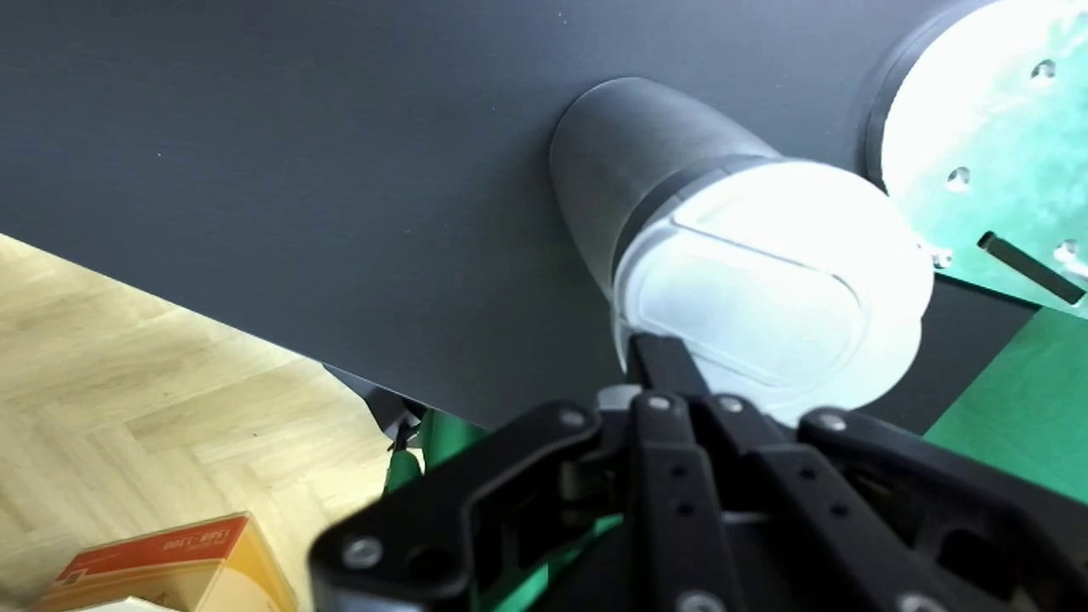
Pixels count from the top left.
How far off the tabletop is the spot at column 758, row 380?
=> 24.0cm
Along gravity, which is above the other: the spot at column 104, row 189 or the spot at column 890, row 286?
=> the spot at column 890, row 286
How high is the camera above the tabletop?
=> 39.0cm
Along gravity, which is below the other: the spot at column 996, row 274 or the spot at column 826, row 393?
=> the spot at column 996, row 274
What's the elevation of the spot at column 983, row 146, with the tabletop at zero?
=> 2.0cm
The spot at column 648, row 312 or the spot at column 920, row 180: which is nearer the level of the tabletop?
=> the spot at column 920, row 180
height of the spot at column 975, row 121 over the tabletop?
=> 1.9cm
